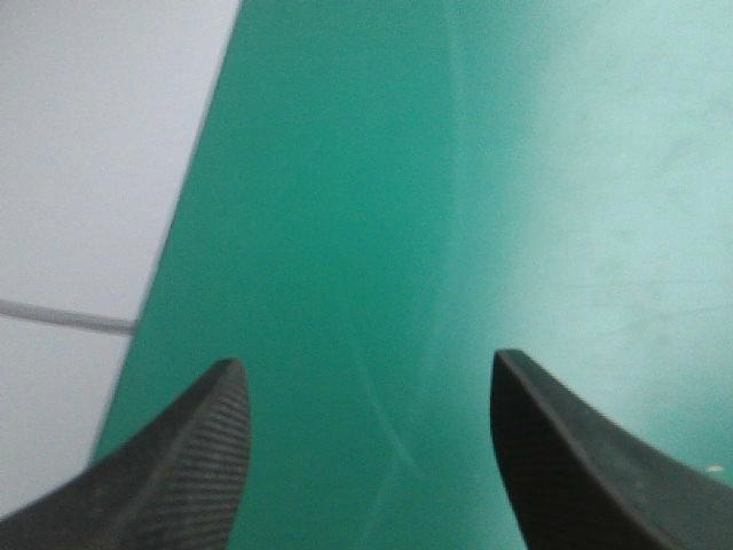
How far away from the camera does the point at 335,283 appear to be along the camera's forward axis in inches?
14.13

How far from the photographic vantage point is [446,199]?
0.356 m

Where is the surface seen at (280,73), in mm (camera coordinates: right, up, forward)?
(-58, 125, 408)

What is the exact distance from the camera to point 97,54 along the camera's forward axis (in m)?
0.448

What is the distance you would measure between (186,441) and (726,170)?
340mm

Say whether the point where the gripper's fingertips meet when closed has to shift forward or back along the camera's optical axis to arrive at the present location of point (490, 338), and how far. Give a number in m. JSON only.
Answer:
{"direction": "forward", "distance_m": 0.209}

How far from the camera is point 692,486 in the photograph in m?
0.069

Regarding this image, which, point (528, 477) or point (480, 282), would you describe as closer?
point (528, 477)

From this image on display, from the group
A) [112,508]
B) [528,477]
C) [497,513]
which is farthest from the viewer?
[497,513]

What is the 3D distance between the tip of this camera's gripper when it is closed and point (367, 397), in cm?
22.4

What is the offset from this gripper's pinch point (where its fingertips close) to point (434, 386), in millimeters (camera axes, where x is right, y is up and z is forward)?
(41, -50, 210)

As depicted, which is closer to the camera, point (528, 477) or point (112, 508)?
point (112, 508)

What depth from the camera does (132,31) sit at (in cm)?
44.7

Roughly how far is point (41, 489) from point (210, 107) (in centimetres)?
27.8

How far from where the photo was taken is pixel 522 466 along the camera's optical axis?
100 mm

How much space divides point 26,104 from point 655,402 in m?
0.484

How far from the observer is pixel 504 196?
348 mm

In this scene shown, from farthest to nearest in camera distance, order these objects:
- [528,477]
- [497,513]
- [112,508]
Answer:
[497,513] > [528,477] > [112,508]

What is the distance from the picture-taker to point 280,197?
383mm

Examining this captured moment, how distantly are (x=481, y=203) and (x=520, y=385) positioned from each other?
26.1cm

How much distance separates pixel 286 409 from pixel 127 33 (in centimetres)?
31.6

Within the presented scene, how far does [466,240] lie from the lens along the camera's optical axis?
1.137ft

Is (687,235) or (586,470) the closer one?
(586,470)

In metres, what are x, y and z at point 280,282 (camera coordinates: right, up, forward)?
(-0.053, -0.023, 0.367)

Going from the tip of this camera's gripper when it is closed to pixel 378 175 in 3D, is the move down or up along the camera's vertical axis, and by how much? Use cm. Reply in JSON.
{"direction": "up", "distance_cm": 7.8}

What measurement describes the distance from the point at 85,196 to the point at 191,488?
38.0 cm

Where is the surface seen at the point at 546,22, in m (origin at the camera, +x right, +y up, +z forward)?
(0.120, 0.145, 0.369)
